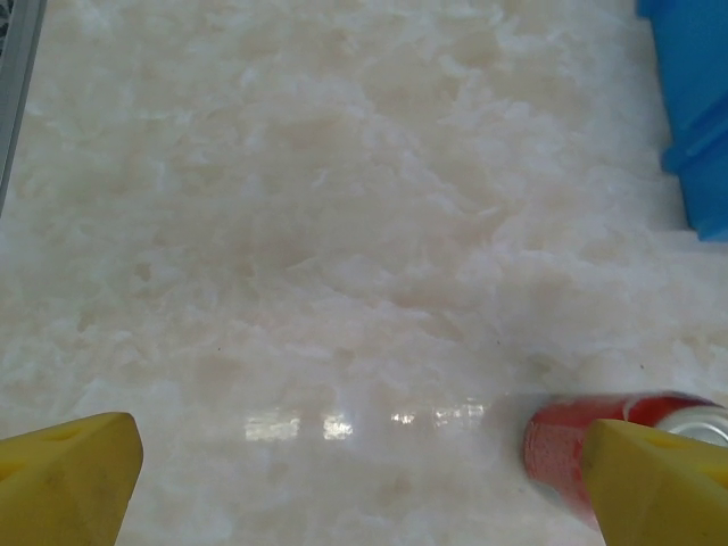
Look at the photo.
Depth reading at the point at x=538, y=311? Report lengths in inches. The camera is 11.3 inches from the point at x=538, y=311.
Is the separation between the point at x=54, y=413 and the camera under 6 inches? No
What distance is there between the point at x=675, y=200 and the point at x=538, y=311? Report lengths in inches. Just about 5.0 inches.
